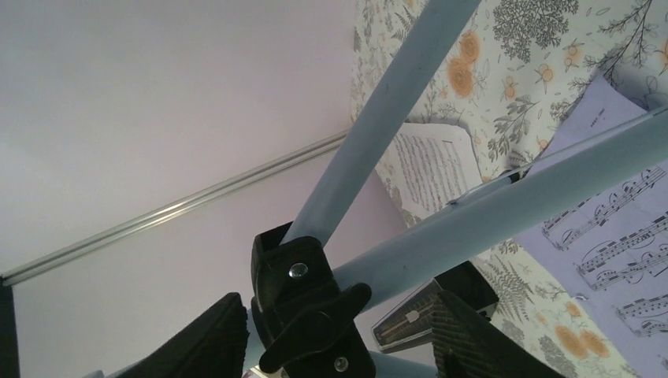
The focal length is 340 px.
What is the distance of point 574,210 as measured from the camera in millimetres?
313

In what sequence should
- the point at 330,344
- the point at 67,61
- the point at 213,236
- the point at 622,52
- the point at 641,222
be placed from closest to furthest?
the point at 330,344, the point at 622,52, the point at 641,222, the point at 67,61, the point at 213,236

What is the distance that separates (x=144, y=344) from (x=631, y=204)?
0.91 metres

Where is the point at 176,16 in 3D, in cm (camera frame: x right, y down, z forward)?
(-21.7, -23.8, 45.5)

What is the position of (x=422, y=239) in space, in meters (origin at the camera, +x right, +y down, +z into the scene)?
(0.033, 0.018, 0.129)

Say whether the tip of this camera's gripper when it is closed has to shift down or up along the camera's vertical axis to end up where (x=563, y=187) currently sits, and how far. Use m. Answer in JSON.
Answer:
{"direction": "up", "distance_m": 0.036}

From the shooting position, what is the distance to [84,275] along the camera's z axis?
82.5 centimetres

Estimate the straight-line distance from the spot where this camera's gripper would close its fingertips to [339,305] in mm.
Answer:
2

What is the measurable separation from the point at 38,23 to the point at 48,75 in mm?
79

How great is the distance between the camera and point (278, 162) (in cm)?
91.6

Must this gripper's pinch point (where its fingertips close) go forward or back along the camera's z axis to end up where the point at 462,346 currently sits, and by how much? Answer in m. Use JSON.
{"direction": "back", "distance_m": 0.033}

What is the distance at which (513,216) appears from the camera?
5.19 inches

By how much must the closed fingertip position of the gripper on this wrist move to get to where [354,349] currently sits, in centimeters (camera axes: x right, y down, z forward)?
(0.4, 1.4, 0.8)

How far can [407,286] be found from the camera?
0.412 ft

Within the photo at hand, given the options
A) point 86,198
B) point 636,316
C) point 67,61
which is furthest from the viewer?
point 86,198

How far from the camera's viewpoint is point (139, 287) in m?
0.82

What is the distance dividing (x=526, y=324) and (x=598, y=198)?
10.71 inches

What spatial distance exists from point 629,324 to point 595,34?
25.5cm

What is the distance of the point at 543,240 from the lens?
0.37 meters

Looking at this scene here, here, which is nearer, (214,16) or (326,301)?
(326,301)

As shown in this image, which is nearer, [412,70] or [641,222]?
[412,70]

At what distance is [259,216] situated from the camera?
88.3cm

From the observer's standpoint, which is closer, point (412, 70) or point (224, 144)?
point (412, 70)

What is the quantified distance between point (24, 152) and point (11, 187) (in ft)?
0.34

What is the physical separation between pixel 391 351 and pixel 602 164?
48.8 centimetres

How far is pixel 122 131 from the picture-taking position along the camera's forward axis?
23.22 inches

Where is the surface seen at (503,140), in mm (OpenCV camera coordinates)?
(183, -56, 366)
